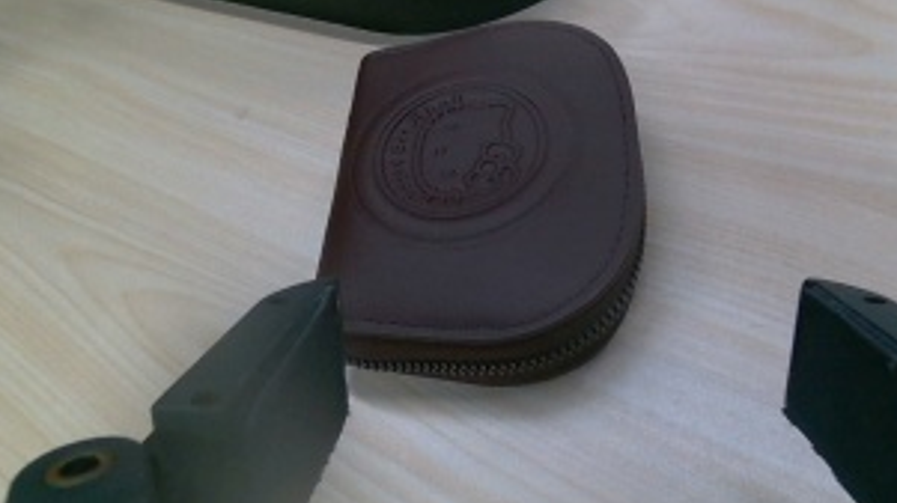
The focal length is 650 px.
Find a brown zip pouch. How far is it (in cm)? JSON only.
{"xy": [484, 239], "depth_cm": 16.0}
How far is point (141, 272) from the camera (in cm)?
22.2
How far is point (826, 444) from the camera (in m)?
0.092
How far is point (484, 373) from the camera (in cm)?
15.9
